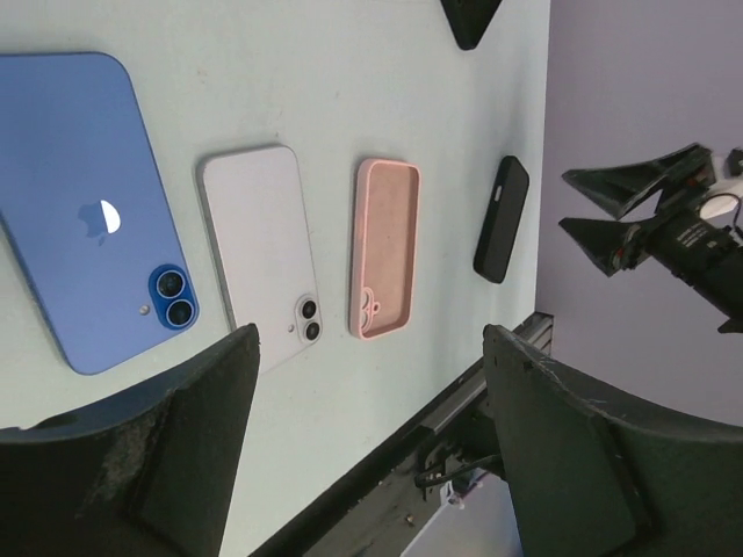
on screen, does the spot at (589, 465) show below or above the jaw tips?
below
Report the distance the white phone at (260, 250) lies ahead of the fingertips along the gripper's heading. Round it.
around 12 centimeters
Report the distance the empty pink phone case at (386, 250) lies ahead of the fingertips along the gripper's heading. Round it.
around 19 centimeters
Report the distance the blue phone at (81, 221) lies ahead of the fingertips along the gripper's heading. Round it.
around 7 centimeters
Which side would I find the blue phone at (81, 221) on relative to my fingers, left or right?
left
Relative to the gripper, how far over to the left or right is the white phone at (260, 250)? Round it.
7 centimeters left
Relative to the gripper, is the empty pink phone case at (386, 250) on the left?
no
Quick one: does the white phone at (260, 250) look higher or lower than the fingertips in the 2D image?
higher
